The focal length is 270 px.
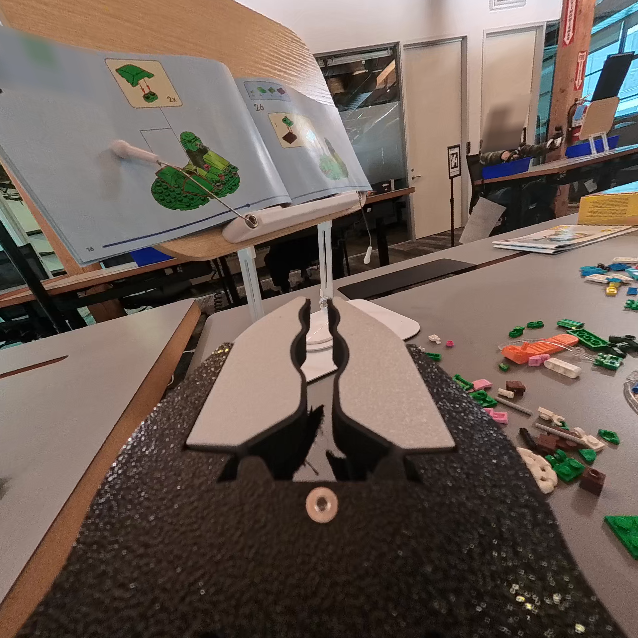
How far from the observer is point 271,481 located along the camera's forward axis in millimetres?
55

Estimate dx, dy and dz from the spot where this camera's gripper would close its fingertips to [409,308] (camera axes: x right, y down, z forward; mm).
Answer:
(134, -7, 254)

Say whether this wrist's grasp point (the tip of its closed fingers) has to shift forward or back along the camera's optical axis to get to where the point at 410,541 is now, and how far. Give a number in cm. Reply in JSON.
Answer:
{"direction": "back", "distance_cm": 9.9}

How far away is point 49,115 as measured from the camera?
15.2 cm

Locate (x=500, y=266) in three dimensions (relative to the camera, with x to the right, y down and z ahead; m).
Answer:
(0.322, -0.093, 0.473)

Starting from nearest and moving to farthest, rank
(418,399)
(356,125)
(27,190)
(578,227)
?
1. (418,399)
2. (27,190)
3. (578,227)
4. (356,125)

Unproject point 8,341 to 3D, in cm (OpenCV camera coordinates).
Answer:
(-230.3, 16.9, 198.3)

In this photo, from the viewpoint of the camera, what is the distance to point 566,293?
0.34m

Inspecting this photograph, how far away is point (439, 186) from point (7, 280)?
5.12 metres

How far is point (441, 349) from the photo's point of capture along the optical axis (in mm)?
289

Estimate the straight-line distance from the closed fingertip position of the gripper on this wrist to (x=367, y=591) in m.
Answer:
0.12

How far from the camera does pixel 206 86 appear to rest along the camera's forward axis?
0.22 m

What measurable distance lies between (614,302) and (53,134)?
0.51m

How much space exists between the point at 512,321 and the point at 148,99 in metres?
0.40

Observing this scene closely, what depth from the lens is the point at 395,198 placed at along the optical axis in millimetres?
1740

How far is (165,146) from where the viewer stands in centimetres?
19.2

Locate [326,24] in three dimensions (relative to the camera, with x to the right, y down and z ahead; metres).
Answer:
(0.085, -3.344, 3.038)

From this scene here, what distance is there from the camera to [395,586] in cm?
4.1

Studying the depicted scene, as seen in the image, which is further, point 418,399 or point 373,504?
point 418,399

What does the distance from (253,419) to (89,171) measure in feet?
0.62

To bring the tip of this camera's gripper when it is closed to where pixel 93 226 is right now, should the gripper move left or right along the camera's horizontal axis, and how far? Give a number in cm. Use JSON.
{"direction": "left", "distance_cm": 13.3}

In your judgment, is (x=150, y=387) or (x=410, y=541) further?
(x=150, y=387)

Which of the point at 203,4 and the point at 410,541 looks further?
the point at 203,4

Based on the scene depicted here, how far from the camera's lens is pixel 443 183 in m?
4.11

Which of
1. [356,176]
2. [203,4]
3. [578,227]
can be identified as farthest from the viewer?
[578,227]

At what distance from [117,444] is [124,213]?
6.44 inches

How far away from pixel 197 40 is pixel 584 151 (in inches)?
128.78
